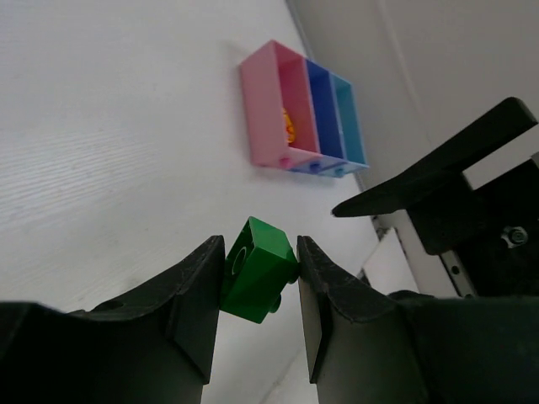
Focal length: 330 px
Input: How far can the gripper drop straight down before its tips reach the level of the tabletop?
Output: I'd estimate 0.223 metres.
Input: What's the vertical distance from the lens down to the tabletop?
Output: It's 0.330 metres up.
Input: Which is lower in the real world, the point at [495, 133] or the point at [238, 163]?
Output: It's the point at [238, 163].
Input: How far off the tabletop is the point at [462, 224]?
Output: It's 0.274 metres up.
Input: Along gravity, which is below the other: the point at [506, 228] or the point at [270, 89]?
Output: It's the point at [270, 89].
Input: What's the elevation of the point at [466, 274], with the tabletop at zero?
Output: Its height is 0.268 metres.
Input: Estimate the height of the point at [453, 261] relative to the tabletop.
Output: It's 0.262 metres up.
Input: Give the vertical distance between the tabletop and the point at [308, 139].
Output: It's 0.057 metres up.
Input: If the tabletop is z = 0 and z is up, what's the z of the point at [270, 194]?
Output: Its height is 0.000 metres.
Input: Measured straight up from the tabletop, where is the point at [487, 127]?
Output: Its height is 0.303 metres.
